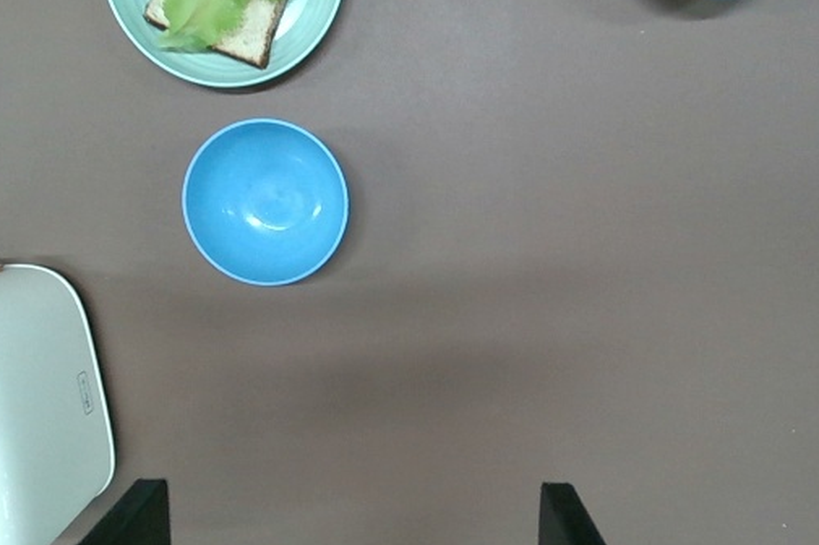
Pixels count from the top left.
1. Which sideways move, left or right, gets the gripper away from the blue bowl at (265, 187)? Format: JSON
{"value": "right"}
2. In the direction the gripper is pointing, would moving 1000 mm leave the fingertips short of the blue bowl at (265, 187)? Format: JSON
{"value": false}
